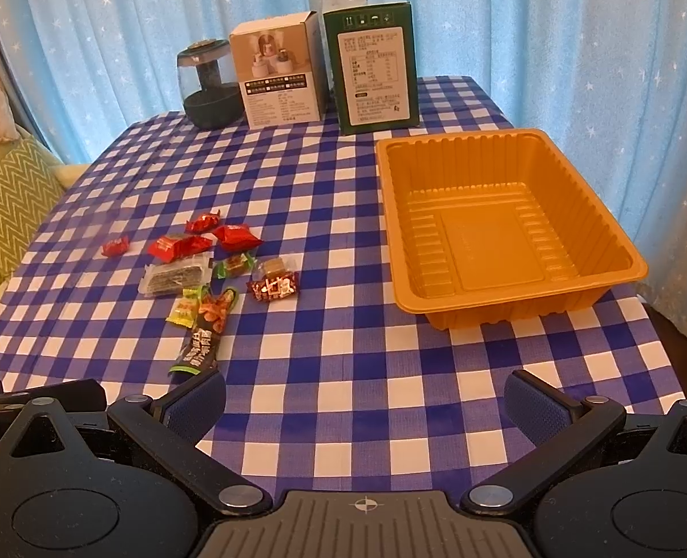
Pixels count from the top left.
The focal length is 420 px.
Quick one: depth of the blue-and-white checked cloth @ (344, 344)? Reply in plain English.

Maybe 0.370 metres.

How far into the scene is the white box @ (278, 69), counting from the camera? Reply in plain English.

Approximately 0.654 metres.

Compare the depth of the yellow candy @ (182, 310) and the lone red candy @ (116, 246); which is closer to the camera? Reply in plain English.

The yellow candy is in front.

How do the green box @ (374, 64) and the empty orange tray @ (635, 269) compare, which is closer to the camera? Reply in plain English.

The empty orange tray sits closer.

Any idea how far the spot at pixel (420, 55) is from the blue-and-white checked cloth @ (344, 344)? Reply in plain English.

My estimate is 0.718 metres.

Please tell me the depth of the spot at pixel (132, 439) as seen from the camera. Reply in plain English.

0.072 metres from the camera.

